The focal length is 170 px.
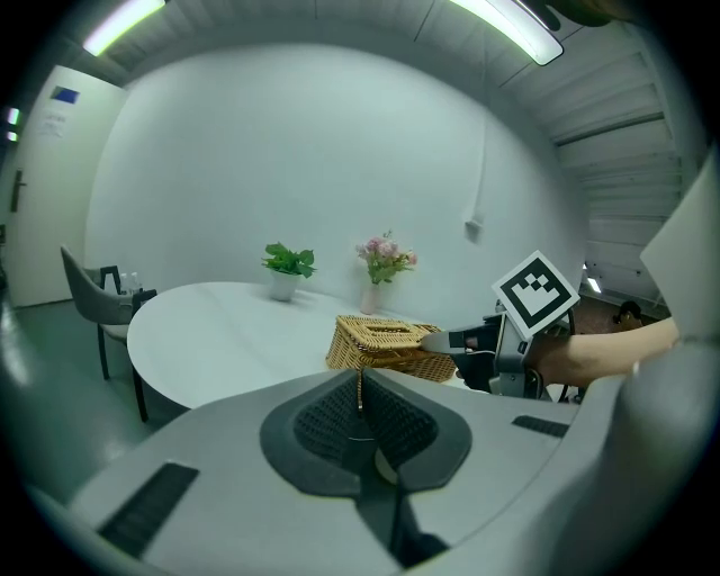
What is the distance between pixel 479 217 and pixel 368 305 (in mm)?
779

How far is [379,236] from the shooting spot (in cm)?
76.8

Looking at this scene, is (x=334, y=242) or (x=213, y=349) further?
(x=334, y=242)

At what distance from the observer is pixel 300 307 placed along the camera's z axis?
1.848 ft

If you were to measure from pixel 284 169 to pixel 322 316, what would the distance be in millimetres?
677

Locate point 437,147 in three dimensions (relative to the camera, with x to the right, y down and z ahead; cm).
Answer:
(40.4, -74.1, 71.3)

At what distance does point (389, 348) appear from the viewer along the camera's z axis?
242 mm

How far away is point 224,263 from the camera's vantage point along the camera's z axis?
2.248 ft

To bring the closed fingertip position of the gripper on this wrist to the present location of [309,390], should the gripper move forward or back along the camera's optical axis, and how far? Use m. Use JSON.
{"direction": "back", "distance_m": 0.036}

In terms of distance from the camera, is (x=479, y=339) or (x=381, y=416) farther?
(x=479, y=339)

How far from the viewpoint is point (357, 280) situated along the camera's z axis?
79.5cm

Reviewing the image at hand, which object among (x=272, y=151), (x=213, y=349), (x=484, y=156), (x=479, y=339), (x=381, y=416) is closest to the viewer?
(x=381, y=416)

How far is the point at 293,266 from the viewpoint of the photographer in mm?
543

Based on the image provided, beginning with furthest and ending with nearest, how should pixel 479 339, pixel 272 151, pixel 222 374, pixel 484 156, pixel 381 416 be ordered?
pixel 484 156, pixel 272 151, pixel 222 374, pixel 479 339, pixel 381 416

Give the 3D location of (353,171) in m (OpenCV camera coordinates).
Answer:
(-0.033, -0.528, 0.690)

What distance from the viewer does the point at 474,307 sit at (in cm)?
93.3

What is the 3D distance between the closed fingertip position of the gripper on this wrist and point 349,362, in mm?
163

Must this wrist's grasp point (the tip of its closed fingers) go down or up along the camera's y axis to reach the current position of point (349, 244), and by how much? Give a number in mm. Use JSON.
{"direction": "up", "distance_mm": 245}

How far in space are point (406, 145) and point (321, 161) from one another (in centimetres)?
43.2

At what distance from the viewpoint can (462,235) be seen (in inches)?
32.64

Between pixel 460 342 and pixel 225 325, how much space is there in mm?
450

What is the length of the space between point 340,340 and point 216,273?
2.602 ft

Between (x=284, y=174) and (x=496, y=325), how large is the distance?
2.918 ft

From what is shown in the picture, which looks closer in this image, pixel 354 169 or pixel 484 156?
pixel 354 169

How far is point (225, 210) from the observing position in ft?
2.10

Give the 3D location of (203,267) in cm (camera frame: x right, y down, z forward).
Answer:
(-78.9, -9.9, 66.9)

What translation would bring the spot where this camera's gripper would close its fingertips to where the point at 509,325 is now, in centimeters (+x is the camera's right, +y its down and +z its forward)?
(13.8, -1.5, 2.5)
